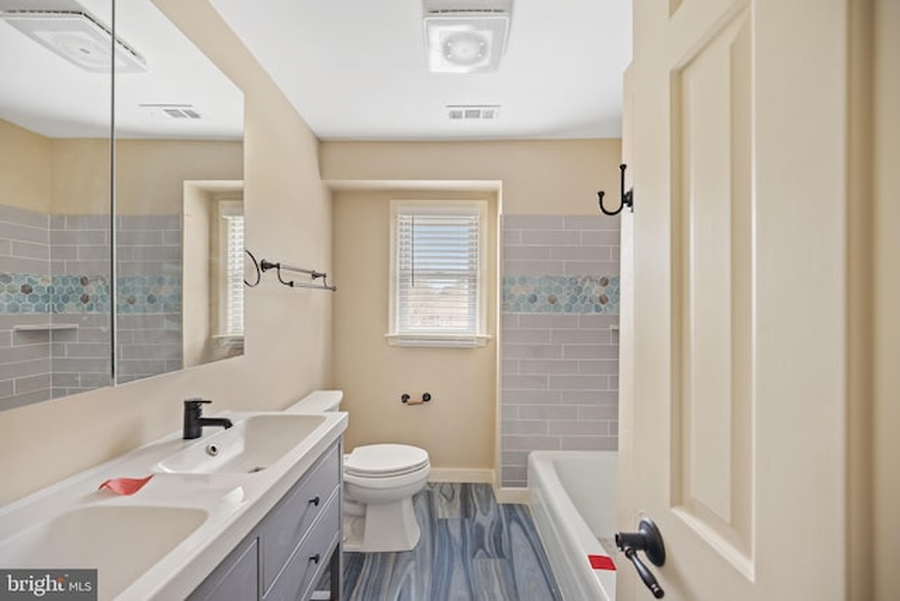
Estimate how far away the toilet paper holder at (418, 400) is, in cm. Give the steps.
Edges: (400, 400), (432, 398)
True size ≈ 23.6 cm
Apparent size = sqrt((432 - 400)^2 + (400 - 398)^2) = 32 px
Focal length ≈ 420 px
Depth = focal length * true size / apparent size = 420 * 23.6 / 32 = 309.8 cm
